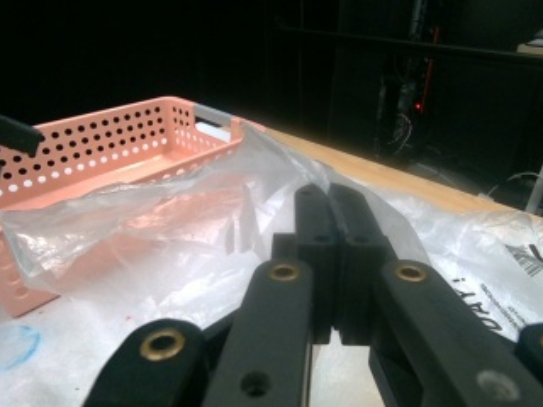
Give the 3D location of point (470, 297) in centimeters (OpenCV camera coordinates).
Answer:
(16.2, 7.7, 28.8)

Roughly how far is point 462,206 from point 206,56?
1075mm

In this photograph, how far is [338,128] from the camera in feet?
5.548

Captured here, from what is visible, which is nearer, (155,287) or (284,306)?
(284,306)

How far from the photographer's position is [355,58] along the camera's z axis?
1.544 metres

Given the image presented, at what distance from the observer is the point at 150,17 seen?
3.507 ft

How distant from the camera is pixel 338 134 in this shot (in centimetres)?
171.1

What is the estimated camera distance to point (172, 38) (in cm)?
114.6

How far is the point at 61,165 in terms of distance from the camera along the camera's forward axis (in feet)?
1.541

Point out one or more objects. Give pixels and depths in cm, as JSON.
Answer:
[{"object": "basket", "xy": [99, 144], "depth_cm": 49.3}]

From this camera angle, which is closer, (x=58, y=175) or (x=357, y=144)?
(x=58, y=175)

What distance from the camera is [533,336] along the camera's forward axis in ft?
0.177

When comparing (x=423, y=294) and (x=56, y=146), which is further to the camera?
(x=56, y=146)

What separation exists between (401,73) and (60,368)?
2.000m

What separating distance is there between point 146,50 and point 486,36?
1526 mm

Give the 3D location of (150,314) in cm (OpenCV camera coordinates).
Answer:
(-9.5, 8.8, 29.7)

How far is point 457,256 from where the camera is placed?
0.328m

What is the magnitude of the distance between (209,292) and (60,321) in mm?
115
